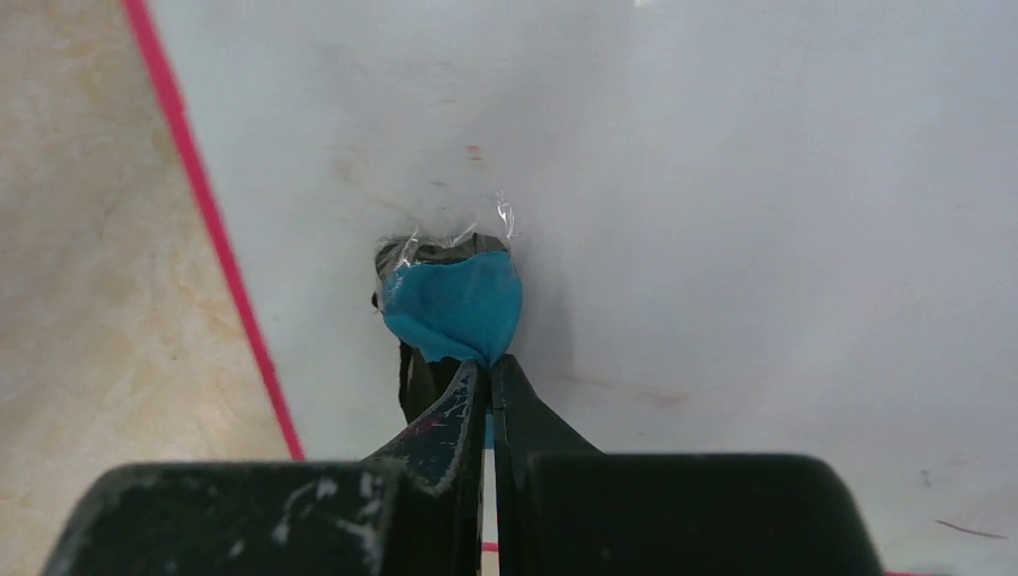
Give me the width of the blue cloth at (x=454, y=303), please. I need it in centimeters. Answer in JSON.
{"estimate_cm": 3.4}

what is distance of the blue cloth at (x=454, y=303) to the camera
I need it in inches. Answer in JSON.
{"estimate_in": 5.1}

